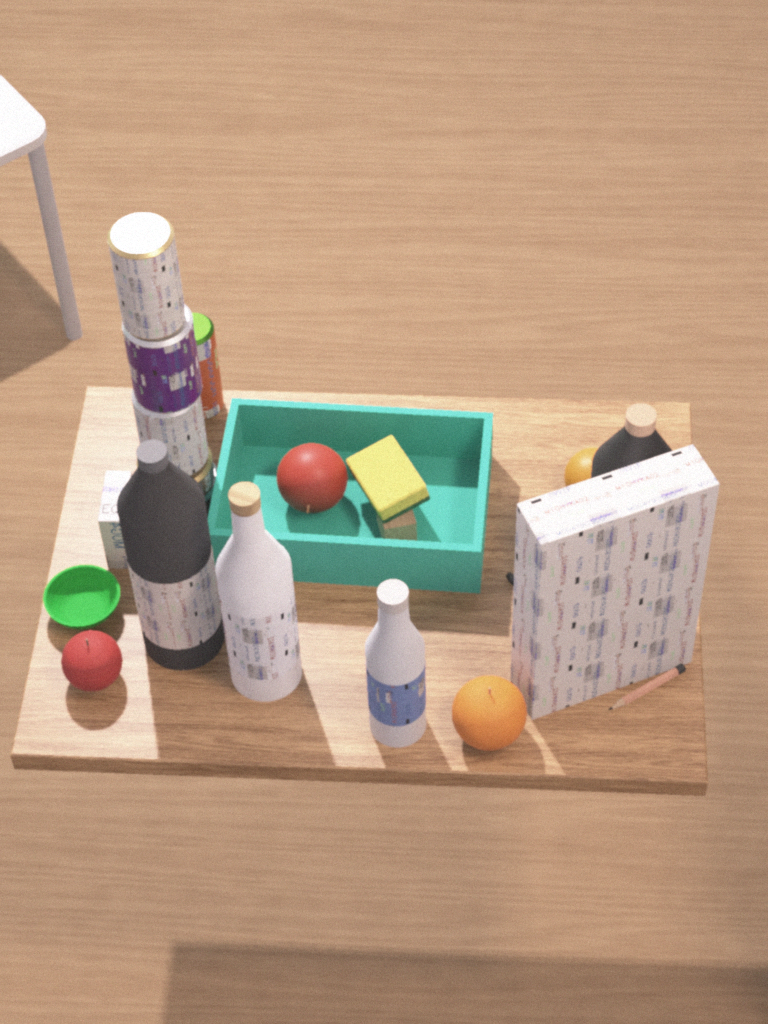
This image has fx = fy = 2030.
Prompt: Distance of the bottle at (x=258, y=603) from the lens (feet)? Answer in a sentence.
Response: Relative to the camera, the bottle at (x=258, y=603) sits at a depth of 6.6 feet.

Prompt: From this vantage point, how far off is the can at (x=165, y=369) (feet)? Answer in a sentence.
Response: Relative to the camera, the can at (x=165, y=369) sits at a depth of 6.9 feet.

